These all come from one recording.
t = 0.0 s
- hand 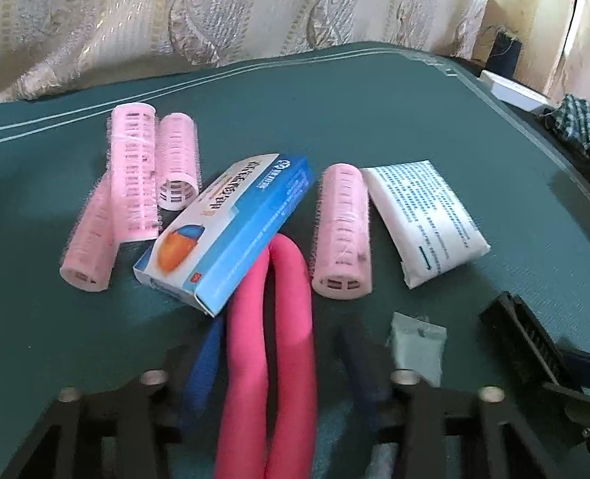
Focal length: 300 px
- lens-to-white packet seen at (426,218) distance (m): 0.15
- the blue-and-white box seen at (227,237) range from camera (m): 0.12
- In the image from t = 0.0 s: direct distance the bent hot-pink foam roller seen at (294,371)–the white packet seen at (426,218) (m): 0.10
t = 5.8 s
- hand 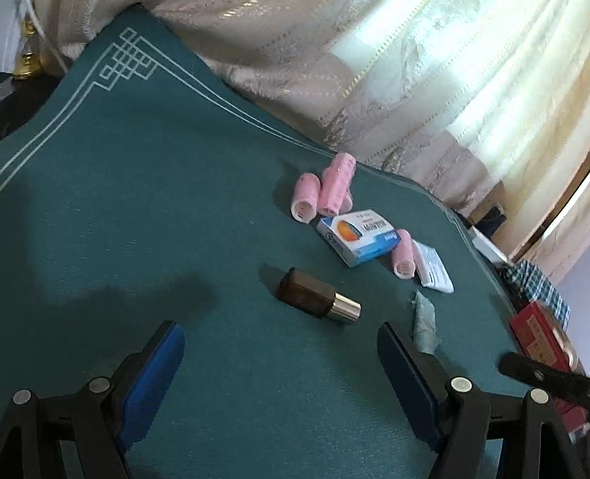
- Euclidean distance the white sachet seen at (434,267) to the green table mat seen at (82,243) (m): 0.36
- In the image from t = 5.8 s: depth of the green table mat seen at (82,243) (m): 0.15
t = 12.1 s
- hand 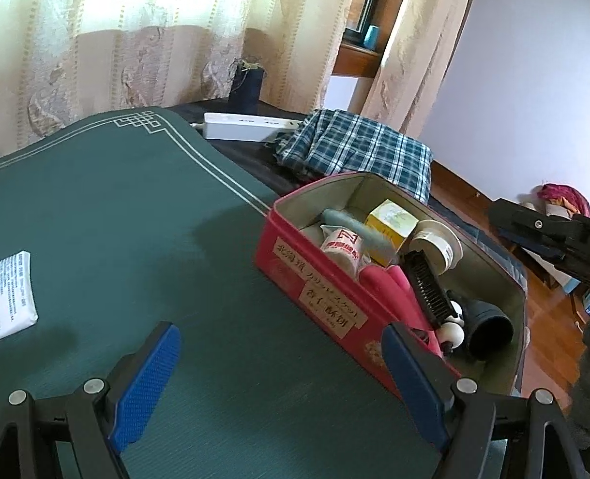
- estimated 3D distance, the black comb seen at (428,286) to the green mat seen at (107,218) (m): 0.32
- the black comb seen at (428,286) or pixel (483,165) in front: black comb seen at (428,286)
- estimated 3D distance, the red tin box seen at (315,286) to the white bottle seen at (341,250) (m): 0.04
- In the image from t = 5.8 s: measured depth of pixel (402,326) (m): 0.25
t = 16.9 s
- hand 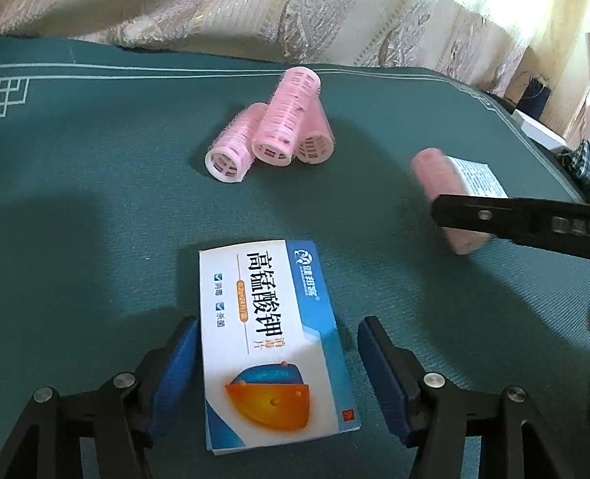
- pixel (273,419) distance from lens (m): 0.09
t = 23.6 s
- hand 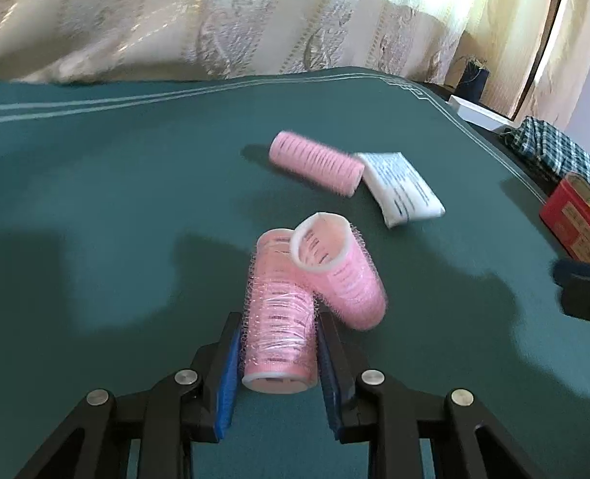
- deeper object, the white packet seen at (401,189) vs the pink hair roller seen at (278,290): white packet
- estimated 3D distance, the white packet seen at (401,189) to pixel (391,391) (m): 0.18
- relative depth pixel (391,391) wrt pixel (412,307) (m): -0.10
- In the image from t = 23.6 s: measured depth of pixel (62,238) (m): 0.16
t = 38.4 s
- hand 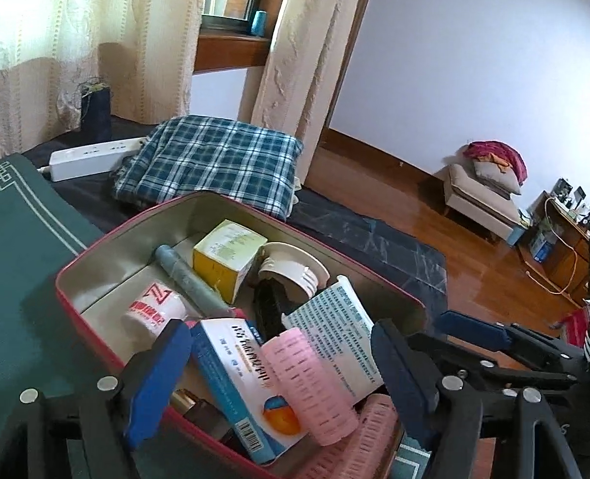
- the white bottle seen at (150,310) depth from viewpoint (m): 0.18
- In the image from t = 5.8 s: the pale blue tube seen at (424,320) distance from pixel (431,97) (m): 0.39
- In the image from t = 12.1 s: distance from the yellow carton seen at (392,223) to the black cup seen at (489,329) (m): 0.15
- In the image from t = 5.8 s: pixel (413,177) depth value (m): 0.64
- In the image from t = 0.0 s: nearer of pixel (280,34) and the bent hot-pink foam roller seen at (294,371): bent hot-pink foam roller seen at (294,371)
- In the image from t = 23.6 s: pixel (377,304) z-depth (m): 0.13
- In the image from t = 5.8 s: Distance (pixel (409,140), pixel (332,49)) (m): 0.23
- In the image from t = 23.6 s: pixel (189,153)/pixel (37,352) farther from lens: pixel (189,153)
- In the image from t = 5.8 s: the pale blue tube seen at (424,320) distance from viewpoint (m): 0.25
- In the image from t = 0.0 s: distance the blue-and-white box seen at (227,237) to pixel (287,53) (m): 0.32
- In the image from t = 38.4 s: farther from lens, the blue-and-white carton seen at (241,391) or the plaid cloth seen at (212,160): plaid cloth
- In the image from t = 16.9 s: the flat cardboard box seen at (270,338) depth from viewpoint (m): 0.11
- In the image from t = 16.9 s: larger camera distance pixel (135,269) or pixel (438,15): pixel (438,15)
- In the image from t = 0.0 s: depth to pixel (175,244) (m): 0.12
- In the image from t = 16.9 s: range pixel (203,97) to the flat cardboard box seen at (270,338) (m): 0.24
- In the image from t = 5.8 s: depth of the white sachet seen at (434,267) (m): 0.34
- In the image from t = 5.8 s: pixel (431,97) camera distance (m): 0.44
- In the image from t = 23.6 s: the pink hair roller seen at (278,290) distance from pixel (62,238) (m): 0.16
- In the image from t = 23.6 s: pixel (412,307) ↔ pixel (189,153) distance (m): 0.21
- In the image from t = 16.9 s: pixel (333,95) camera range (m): 0.29
